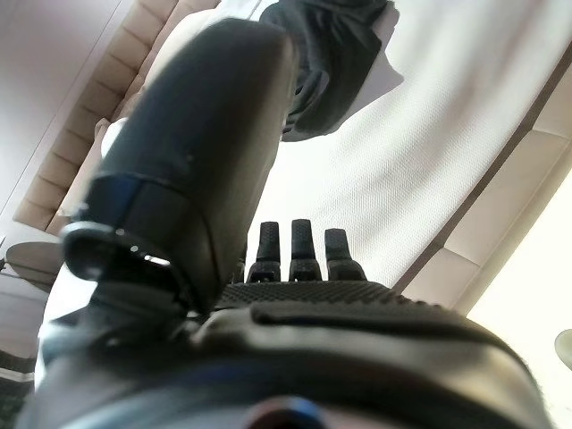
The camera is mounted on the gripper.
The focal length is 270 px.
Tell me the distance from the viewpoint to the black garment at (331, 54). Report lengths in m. Depth: 0.385 m.
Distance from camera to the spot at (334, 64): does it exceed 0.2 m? Yes
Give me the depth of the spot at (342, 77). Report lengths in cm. Around 39.7 cm.
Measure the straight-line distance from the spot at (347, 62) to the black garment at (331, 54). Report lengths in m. Just about 0.029 m.
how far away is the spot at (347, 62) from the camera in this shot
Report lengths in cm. 39.6 cm.
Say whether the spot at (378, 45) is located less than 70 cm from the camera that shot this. Yes
